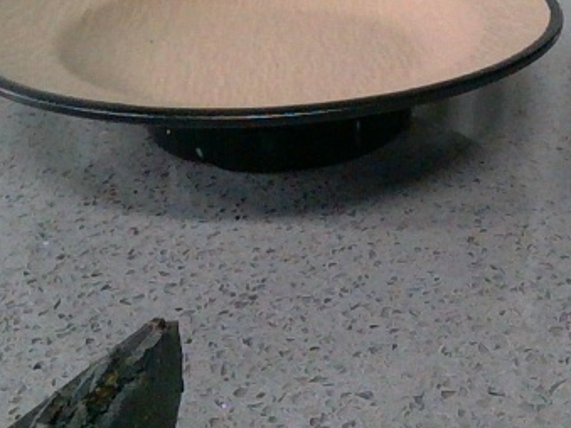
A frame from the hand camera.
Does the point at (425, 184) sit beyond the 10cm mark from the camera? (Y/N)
Y.
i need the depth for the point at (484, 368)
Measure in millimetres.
159mm.
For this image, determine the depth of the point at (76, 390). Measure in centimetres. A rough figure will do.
9cm.
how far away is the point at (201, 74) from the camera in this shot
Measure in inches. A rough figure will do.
11in.
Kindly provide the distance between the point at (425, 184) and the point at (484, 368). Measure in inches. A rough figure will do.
4in.
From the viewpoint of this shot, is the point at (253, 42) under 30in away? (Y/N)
Y.
